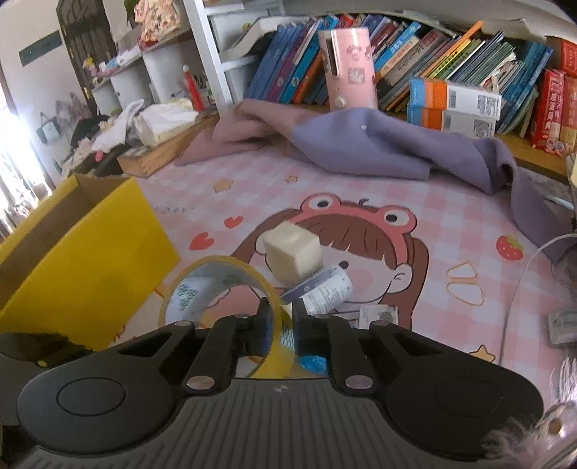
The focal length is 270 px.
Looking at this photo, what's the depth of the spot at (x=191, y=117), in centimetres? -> 47.3cm
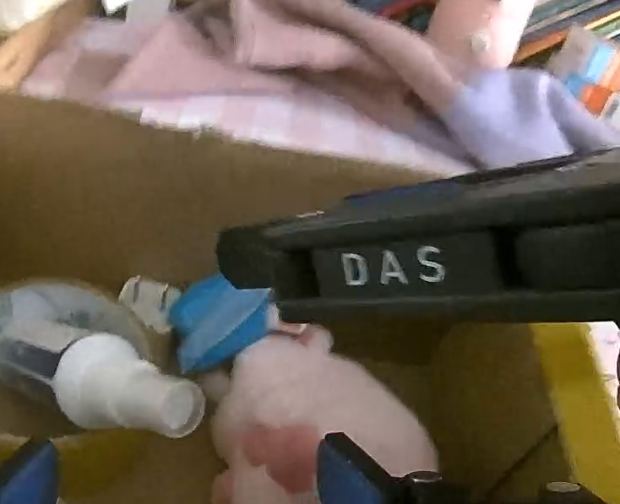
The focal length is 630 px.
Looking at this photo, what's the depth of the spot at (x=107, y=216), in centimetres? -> 24.6cm
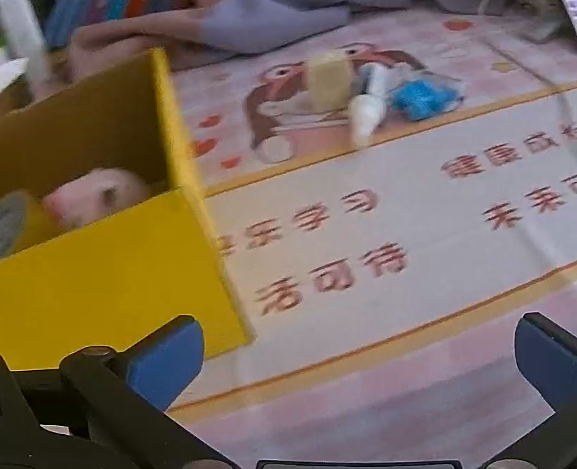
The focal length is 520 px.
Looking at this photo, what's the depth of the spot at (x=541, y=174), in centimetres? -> 35.1cm
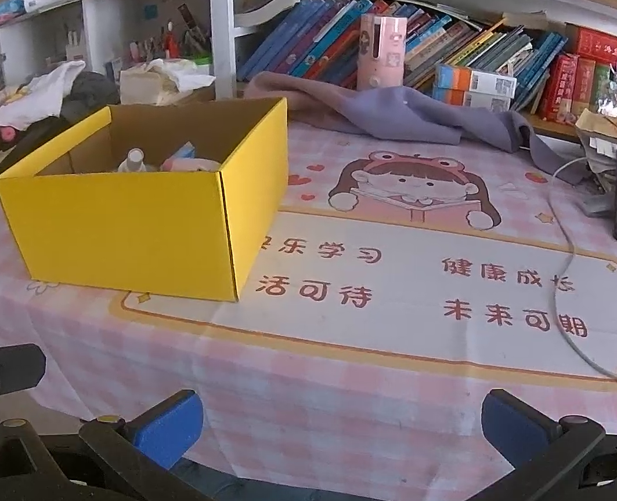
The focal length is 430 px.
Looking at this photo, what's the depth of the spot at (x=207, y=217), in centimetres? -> 30.9cm
